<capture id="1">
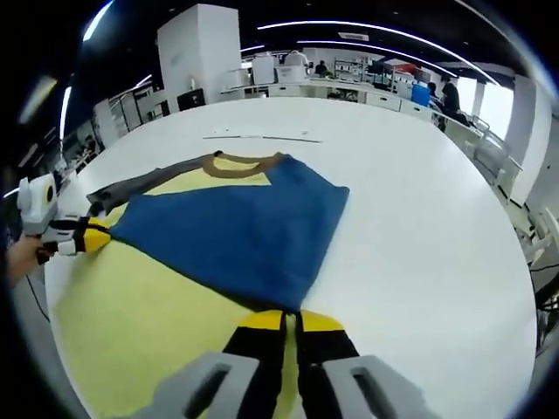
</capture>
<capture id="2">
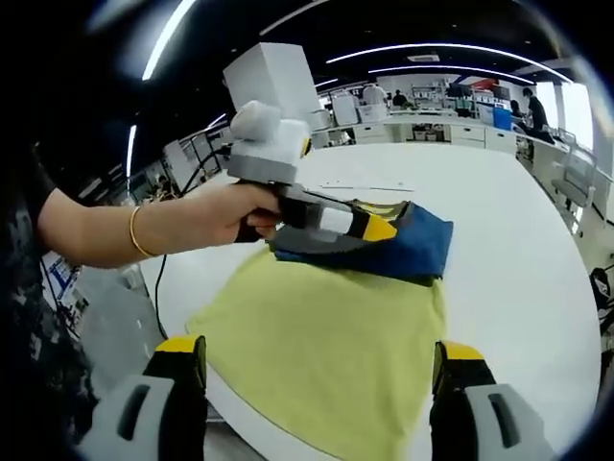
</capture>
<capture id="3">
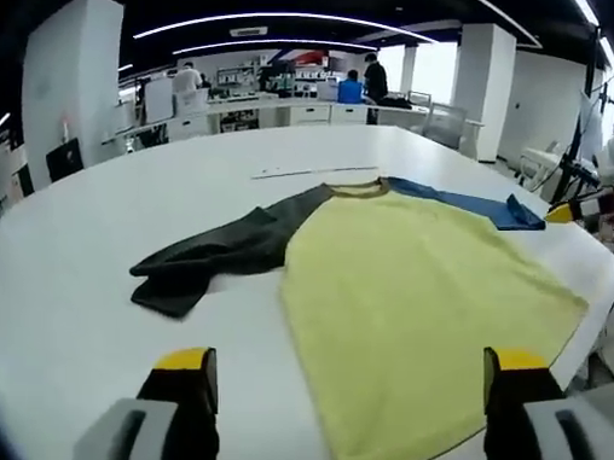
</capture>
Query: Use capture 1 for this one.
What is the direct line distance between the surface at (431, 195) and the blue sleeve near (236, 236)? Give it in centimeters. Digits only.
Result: 26.5
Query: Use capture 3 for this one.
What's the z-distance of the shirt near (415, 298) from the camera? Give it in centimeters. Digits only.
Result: 24.1
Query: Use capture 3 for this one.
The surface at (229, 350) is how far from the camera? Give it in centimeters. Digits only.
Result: 20.0
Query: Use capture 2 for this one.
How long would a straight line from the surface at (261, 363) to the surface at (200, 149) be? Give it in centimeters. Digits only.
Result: 663.4
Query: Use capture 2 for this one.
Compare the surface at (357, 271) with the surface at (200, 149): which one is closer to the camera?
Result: surface at (357, 271)
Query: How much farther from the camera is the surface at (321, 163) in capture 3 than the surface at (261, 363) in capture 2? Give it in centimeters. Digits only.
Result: 39.5
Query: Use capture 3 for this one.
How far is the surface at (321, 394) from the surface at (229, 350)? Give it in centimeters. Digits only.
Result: 8.8
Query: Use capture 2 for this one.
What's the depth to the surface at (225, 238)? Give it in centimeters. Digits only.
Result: 17.9
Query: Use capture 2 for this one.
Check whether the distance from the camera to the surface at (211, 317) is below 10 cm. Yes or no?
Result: no
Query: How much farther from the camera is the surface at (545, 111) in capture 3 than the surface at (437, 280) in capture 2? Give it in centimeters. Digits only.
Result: 243.6
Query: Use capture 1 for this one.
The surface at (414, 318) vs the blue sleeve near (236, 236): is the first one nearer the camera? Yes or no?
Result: yes
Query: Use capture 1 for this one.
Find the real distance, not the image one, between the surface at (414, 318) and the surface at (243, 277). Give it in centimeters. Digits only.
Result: 14.0
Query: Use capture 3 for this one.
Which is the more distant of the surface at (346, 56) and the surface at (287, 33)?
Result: surface at (346, 56)
